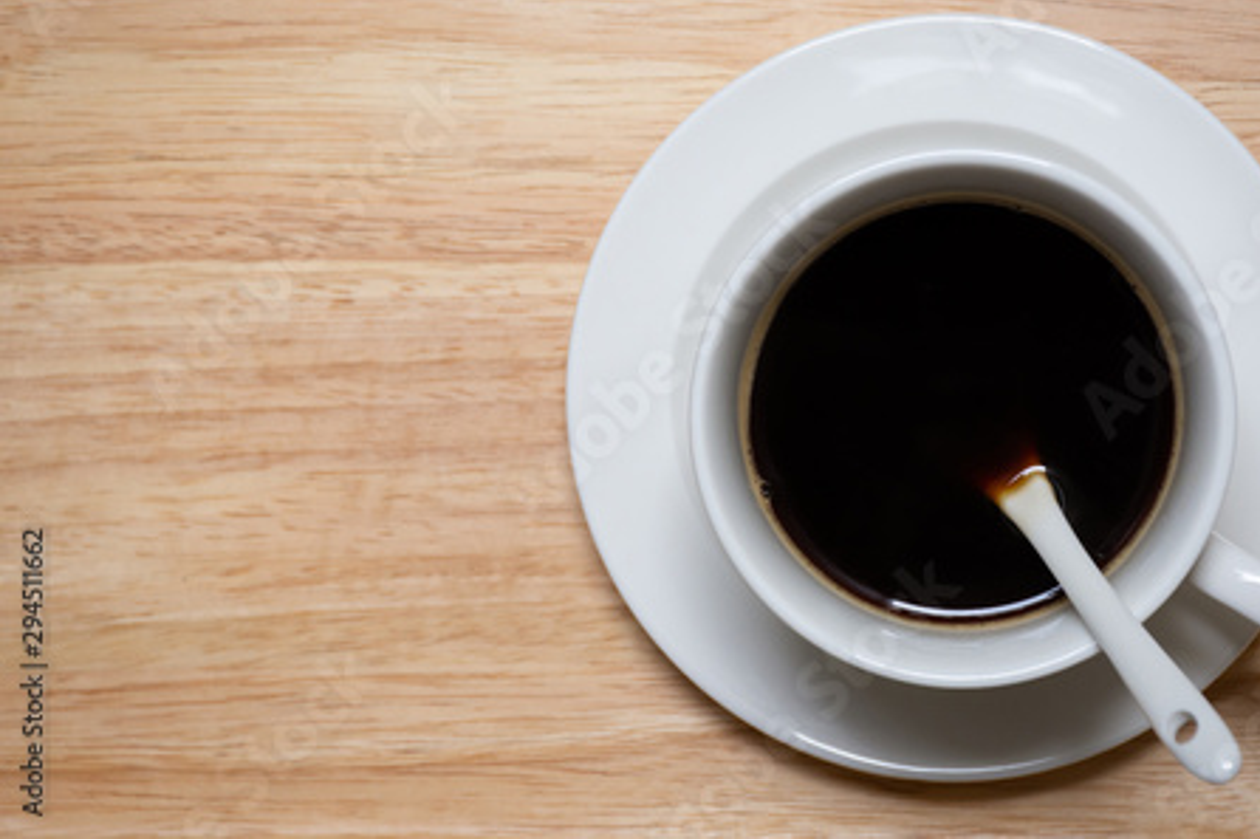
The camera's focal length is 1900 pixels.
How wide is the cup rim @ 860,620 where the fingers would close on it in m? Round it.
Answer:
My estimate is 0.09 m.
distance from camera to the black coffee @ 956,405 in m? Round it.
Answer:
About 0.35 m from the camera.
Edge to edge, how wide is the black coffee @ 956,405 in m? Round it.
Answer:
Maybe 0.08 m.
